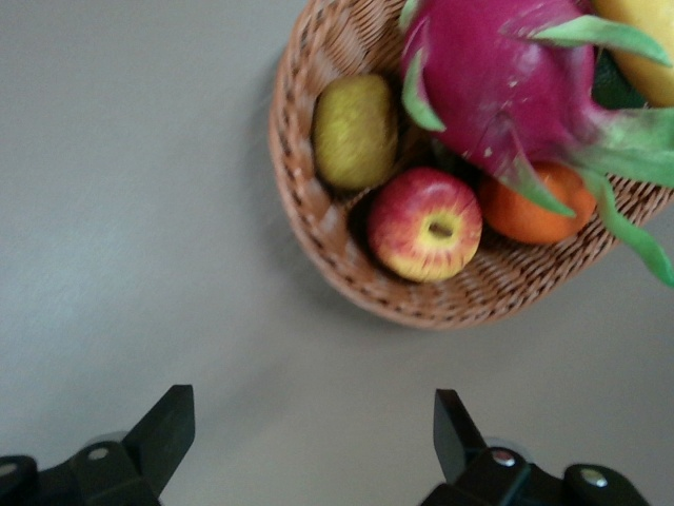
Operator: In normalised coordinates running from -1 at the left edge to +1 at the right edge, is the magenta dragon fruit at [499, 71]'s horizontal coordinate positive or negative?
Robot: positive
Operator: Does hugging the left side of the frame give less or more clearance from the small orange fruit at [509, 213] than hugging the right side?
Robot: more
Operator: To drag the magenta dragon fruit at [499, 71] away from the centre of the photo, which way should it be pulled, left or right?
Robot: right
